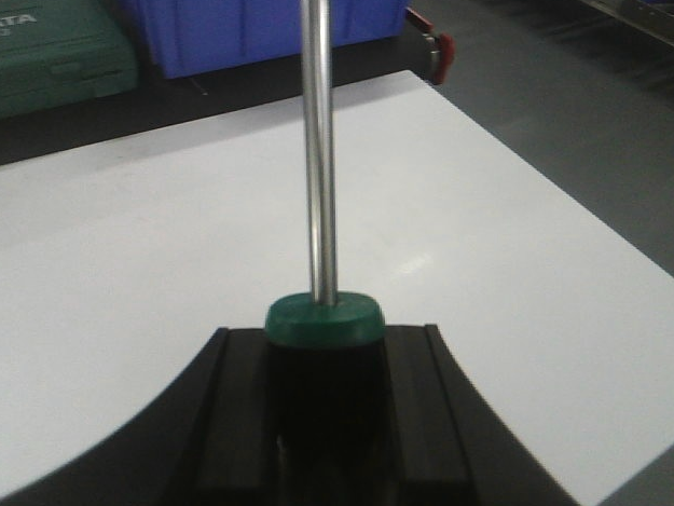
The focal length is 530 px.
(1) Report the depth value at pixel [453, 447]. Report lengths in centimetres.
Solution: 7.5 cm
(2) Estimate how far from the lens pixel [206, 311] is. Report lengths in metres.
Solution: 0.572 m
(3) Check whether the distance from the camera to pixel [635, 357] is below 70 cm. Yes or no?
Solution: yes
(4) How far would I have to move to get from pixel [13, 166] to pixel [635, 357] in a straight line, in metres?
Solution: 0.785 m
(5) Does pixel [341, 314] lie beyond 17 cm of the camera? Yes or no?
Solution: no
